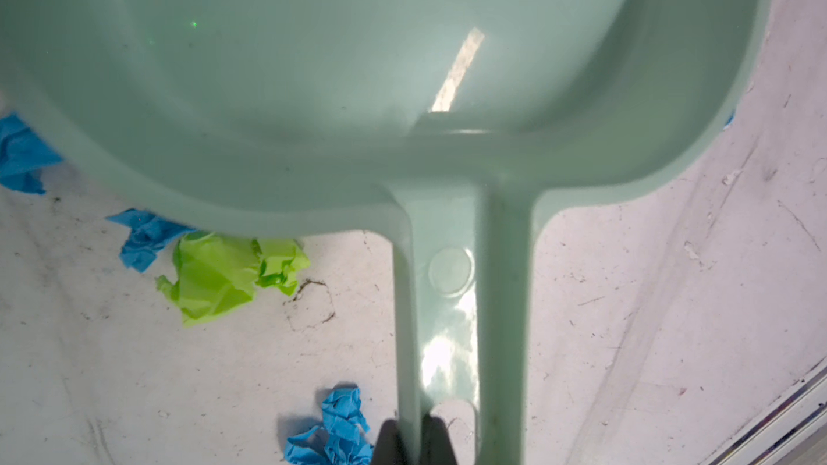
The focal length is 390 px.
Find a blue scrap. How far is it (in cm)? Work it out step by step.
Position in the image: (326, 451)
Endpoints: (289, 461), (366, 440)
Apparent span = √((366 - 289)² + (461 - 440)²) = 80 px
True span ≈ 3.8 cm
Depth = focal length × true span / apparent span = 390 × 3.8 / 80 = 18.5 cm
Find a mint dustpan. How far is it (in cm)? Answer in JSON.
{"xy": [423, 61], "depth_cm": 10.0}
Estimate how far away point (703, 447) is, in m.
0.24
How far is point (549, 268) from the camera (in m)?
0.17
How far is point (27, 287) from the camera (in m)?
0.14
